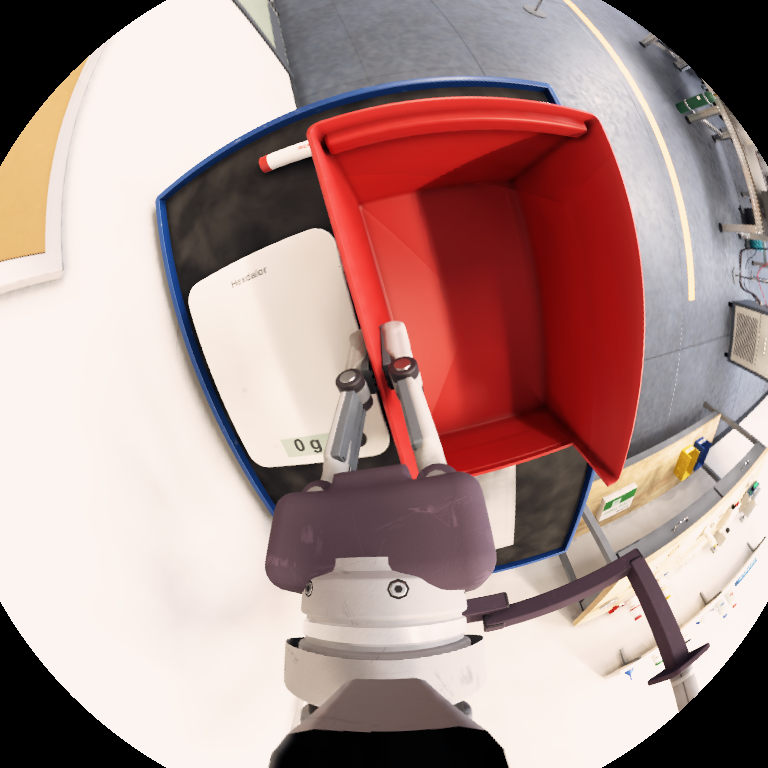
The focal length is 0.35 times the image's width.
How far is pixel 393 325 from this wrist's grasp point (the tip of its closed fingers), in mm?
16

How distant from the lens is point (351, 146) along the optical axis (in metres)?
0.086

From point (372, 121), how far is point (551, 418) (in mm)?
267

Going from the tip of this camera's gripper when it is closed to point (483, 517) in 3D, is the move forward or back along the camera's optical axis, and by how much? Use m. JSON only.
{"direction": "back", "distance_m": 0.081}

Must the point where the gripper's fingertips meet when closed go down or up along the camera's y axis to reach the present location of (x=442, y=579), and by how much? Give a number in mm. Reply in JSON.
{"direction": "down", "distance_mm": 51}

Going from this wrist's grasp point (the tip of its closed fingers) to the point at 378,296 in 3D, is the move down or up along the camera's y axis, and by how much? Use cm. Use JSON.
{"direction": "up", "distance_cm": 4.5}

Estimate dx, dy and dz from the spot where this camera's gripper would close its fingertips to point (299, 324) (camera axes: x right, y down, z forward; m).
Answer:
(-0.071, -0.037, 0.089)

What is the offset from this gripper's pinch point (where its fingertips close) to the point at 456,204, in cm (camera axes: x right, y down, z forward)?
(6.2, -13.4, 5.1)

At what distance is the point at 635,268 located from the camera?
0.085m

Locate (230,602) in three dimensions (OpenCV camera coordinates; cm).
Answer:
(-18.3, 26.1, 20.3)

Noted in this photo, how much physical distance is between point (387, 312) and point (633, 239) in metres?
0.185

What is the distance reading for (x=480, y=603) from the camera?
0.227 m

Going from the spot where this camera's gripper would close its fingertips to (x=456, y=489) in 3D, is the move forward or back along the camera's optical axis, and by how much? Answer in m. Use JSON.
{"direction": "back", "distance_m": 0.076}

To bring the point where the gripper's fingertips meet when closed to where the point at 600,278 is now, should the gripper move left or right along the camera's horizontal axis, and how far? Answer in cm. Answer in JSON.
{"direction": "right", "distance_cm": 13.6}

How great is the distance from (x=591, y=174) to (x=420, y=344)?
0.186 metres

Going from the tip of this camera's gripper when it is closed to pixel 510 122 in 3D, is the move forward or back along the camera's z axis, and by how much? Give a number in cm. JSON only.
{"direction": "back", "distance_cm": 5.8}

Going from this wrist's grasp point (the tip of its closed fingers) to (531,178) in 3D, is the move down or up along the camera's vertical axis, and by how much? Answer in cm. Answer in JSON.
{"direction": "up", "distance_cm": 14.4}

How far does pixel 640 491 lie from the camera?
118.5 cm

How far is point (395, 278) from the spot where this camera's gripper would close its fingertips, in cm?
10.6

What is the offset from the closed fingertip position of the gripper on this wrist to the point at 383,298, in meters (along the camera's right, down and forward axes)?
(0.002, -0.055, 0.080)
